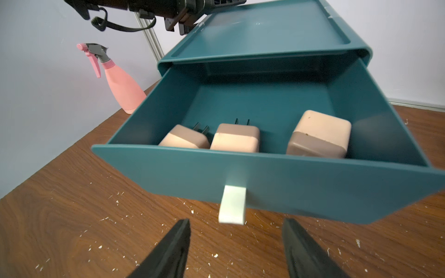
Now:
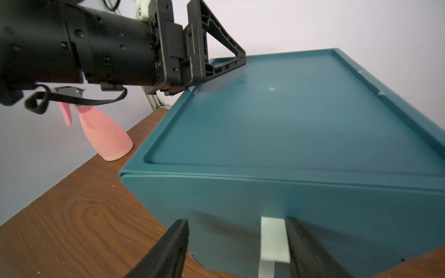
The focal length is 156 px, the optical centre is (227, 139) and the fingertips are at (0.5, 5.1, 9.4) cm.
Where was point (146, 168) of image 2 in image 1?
[173, 58]
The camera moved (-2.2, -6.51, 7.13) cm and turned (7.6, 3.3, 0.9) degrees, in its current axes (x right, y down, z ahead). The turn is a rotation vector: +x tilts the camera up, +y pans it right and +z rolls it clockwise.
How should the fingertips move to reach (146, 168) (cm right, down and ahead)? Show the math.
In image 1: (173, 58)
Lens distortion: small, but non-square pixels can throw off triangulation
Estimated depth ≈ 9.2 cm
Right of the camera = (x - centre x) × depth / focal length = (146 - 227) × 9.2 / 156 = -4.8 cm
Down from the camera = (y - centre y) × depth / focal length = (168 - 139) × 9.2 / 156 = 1.7 cm
Offset = (right, down, depth) - fingertips = (-4.8, 1.7, 9.2) - (0.5, 5.1, 9.4) = (-5.3, -3.4, -0.2) cm
Between the fingers? no
